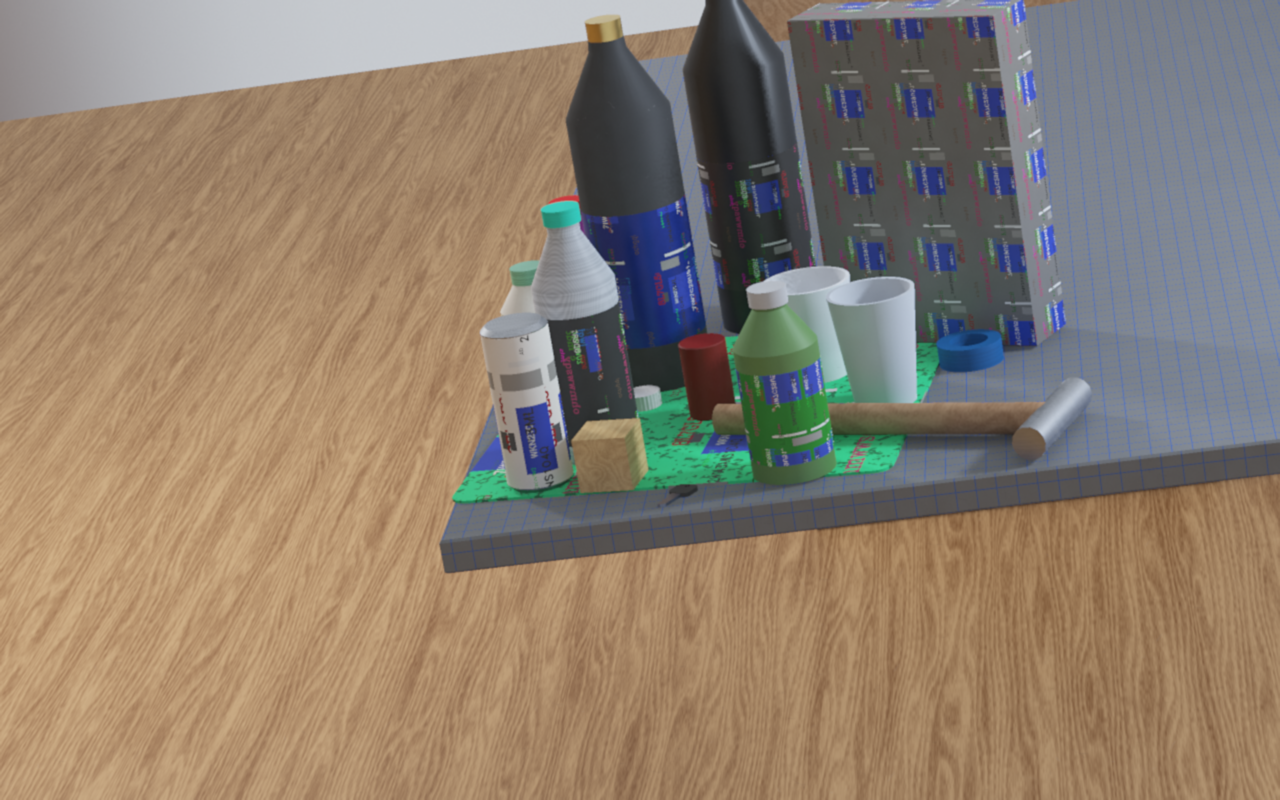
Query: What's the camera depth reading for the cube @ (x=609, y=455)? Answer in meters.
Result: Approx. 2.86 m.
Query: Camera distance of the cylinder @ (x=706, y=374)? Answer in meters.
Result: Approx. 2.99 m.
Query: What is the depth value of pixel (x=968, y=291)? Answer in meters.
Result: Approx. 3.06 m.
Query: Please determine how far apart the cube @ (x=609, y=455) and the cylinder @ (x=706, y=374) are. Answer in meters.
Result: Approx. 0.16 m.
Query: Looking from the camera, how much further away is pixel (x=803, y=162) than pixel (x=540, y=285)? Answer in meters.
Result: Approx. 0.83 m.
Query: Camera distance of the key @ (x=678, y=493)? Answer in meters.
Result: Approx. 2.84 m.
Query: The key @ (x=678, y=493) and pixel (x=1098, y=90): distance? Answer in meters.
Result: Approx. 1.15 m.
